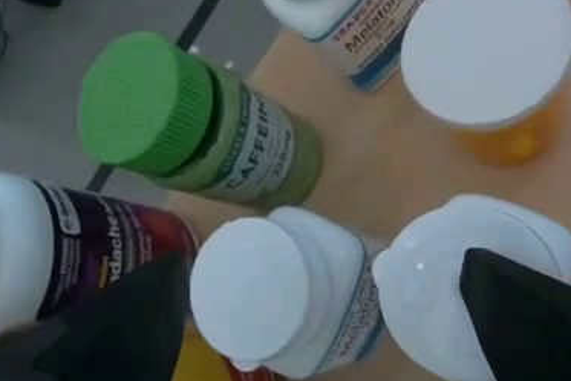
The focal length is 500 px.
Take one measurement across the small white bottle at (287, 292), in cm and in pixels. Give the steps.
True span ≈ 4.7 cm
Opposite edges: (287, 207), (287, 375)
Span in pixels = 375 − 207 = 168 px
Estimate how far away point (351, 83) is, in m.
0.214
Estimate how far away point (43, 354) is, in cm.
6.2
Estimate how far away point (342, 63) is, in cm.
19.0
